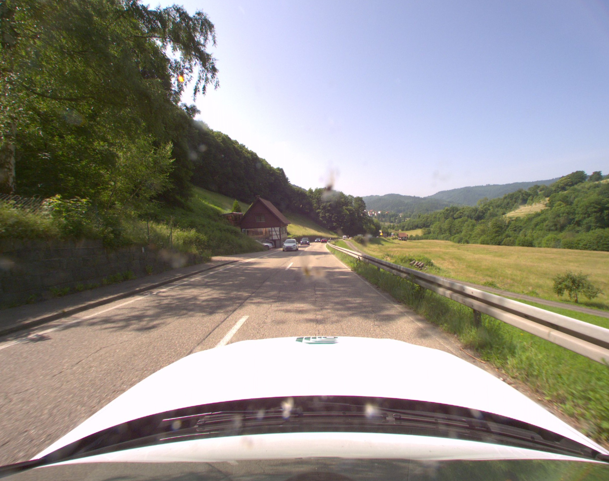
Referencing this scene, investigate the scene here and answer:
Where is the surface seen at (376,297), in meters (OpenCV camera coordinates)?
(1.90, 1.47, 6.69)

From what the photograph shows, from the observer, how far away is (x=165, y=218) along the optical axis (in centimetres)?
2458

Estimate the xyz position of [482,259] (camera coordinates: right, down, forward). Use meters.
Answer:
(54.01, 5.88, 76.72)

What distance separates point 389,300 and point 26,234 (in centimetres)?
904

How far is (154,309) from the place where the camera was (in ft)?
19.8

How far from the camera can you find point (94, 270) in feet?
27.1

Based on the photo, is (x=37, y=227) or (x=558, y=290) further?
(x=558, y=290)

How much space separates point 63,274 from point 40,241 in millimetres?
1001

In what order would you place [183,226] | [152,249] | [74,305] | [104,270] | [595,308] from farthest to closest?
[595,308] → [183,226] → [152,249] → [104,270] → [74,305]

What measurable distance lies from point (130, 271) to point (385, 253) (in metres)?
75.2

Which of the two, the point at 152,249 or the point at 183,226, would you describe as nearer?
the point at 152,249

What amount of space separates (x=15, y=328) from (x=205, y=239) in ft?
59.5

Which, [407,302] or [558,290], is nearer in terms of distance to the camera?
[407,302]

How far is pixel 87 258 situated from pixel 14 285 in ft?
6.94

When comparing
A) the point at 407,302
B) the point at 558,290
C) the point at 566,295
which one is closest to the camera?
the point at 407,302

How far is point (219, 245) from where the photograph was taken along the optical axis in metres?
24.3

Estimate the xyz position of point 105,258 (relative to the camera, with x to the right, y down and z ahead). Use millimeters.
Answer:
(-6602, 600, 8834)

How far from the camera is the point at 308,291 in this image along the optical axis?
298 inches

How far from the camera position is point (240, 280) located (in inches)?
392

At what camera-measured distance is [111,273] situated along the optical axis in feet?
29.3

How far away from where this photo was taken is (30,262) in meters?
6.56

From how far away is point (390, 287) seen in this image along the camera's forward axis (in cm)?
726

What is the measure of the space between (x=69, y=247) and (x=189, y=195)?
26550 mm
